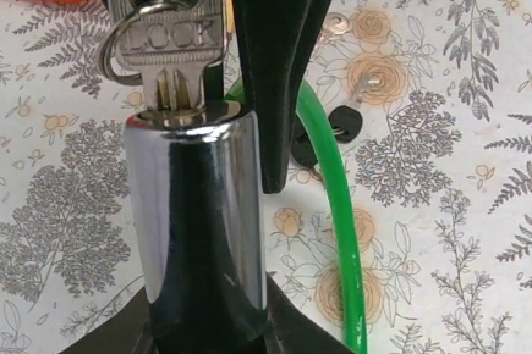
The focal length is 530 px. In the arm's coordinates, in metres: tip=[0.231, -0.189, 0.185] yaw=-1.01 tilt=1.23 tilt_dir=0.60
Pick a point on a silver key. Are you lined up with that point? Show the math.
Silver key: pixel (170, 45)
Going straight down, the gripper lands at: (213, 275)
Error right in the picture ≈ 0.002 m
Error up in the picture ≈ 0.021 m
Picture right, in the arm's axes = (cos(yaw), sin(yaw)) = (cos(-1.01), sin(-1.01)) = (0.532, -0.847)
Picture up, in the arm's axes = (-sin(yaw), cos(yaw)) = (0.847, 0.532)
Move = error right × picture right + error up × picture up = 0.002 × (0.532, -0.847) + 0.021 × (0.847, 0.532) = (0.019, 0.009) m
Goal = tip + move = (0.231, -0.189) + (0.019, 0.009) = (0.250, -0.180) m
Length of the move = √(0.019² + 0.009²) = 0.021 m
Lined up (within 0.02 m)? 0.021 ≥ 0.02, so no
